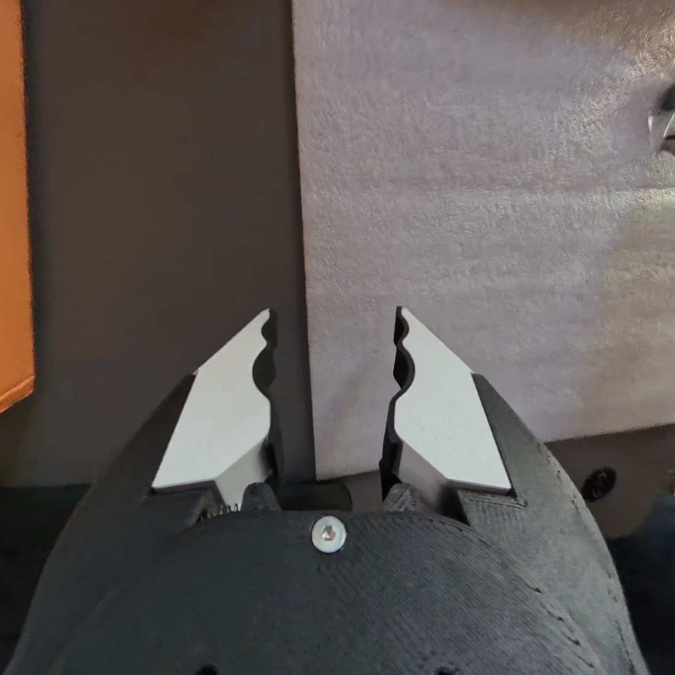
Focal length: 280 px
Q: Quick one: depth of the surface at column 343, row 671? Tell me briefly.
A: About 1.5 inches.
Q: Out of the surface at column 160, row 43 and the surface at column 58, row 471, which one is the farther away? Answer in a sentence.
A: I'd go with the surface at column 58, row 471.
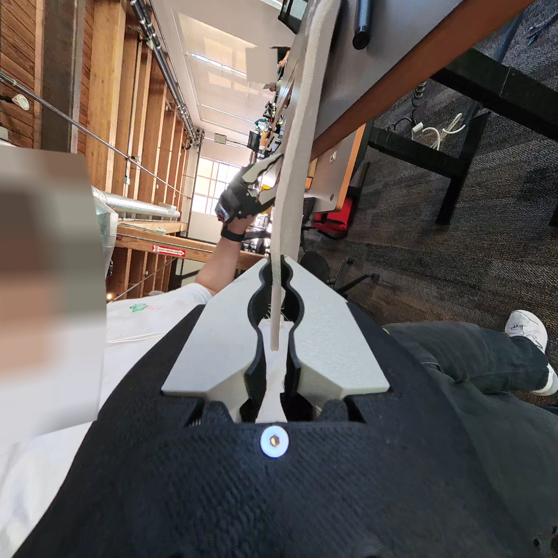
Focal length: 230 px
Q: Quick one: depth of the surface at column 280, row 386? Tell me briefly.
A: About 11.6 inches.
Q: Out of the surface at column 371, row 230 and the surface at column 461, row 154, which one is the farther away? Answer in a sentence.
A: I'd go with the surface at column 371, row 230.
